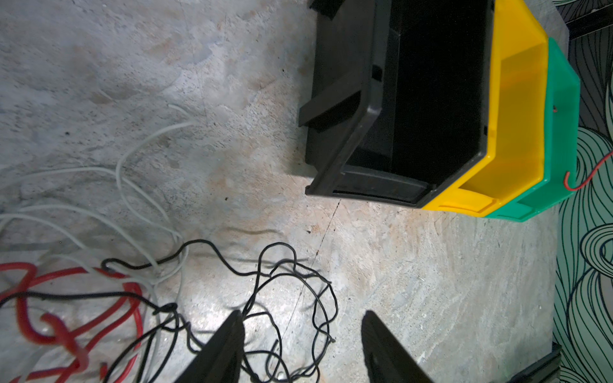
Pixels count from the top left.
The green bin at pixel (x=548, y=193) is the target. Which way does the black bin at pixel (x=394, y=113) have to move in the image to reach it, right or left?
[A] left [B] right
[B]
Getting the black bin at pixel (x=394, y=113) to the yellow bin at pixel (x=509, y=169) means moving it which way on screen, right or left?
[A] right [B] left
[A]
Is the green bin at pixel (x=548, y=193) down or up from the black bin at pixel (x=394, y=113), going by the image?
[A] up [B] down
[B]
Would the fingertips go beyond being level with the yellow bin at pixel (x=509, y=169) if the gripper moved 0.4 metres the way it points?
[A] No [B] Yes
[B]
